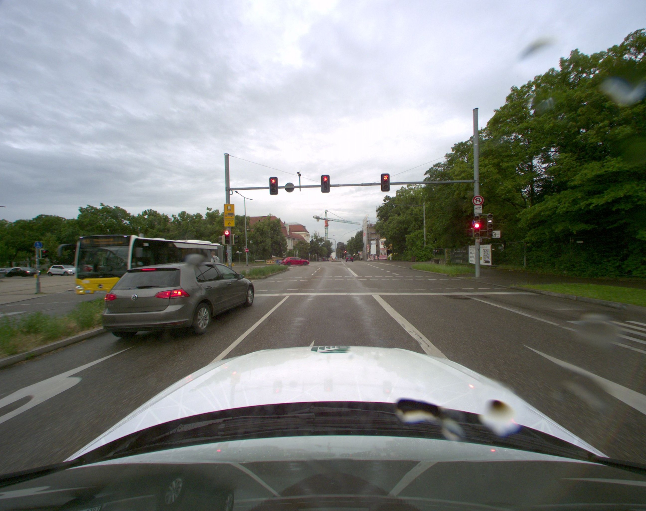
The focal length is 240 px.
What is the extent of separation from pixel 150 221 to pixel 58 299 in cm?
6175

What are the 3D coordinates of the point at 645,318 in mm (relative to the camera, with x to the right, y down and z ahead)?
(7209, 1435, 5481)

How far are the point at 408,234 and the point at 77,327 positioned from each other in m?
46.0

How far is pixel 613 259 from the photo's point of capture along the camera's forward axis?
11.2 meters

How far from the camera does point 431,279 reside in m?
14.3

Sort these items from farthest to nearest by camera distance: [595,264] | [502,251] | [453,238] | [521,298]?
[453,238] > [502,251] > [595,264] > [521,298]

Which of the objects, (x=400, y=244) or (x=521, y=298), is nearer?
(x=521, y=298)

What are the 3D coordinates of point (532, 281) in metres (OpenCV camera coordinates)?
(9.74, 1.30, 11.51)

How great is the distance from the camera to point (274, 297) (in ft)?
28.4

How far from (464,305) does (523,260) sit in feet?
46.1

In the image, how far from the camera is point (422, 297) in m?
8.17

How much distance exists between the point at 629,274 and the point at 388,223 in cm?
3666

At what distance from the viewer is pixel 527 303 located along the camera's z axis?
7.17 m

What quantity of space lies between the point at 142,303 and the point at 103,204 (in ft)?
208

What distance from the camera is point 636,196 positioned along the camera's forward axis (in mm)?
9297

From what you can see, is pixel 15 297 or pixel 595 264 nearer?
pixel 595 264

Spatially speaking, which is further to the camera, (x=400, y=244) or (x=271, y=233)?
(x=271, y=233)

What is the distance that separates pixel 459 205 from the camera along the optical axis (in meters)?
21.7

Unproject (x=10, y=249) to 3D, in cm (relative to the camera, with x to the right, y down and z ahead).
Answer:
(-5690, -77, 4342)

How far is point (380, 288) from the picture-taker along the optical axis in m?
10.5

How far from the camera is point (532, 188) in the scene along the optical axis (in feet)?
53.3

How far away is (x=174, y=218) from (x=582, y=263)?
7782 centimetres

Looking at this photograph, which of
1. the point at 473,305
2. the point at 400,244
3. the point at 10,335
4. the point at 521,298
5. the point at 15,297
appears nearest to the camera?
the point at 10,335
